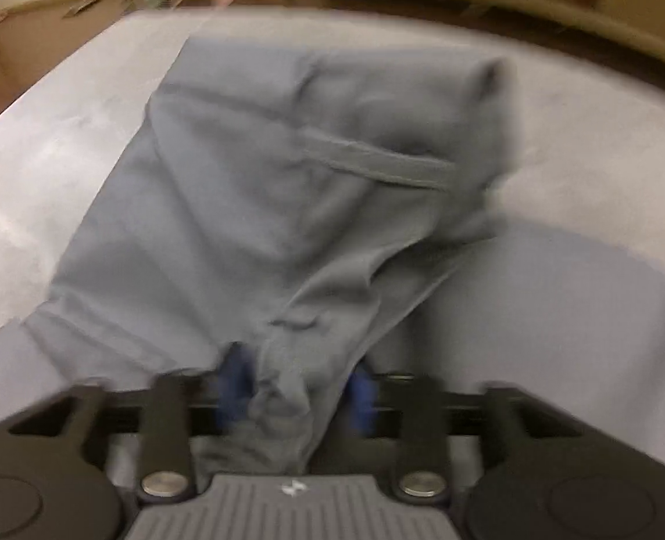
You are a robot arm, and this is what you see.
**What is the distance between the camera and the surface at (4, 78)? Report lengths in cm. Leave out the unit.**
143.1

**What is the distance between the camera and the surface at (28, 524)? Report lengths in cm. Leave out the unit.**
3.9

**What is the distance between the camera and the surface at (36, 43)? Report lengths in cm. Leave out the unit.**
161.5

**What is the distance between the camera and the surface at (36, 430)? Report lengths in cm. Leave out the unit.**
6.1

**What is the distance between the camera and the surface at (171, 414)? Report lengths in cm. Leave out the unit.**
7.1

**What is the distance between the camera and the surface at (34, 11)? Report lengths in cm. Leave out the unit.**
207.1

